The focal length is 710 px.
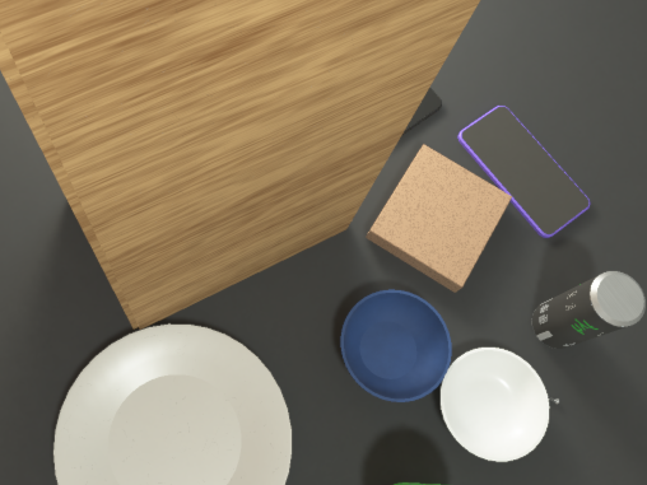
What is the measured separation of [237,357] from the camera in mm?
726

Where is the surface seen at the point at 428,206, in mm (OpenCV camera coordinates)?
(116, -40, 803)

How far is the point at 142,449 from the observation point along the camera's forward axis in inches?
27.39

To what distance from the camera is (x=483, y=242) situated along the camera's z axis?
31.48 inches

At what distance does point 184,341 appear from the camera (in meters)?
0.72

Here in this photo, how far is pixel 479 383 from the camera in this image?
77.2 cm

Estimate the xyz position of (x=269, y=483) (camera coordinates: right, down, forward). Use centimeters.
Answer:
(-5.3, 23.5, 69.4)

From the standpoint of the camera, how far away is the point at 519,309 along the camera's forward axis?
80.9cm

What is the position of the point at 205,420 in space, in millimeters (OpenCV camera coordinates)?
(-120, 181, 714)

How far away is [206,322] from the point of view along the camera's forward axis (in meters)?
0.75

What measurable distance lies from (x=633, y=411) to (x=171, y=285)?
1.686 ft

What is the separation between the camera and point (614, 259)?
33.33 inches

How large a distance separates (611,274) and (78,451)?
537mm

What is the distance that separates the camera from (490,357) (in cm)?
76.6
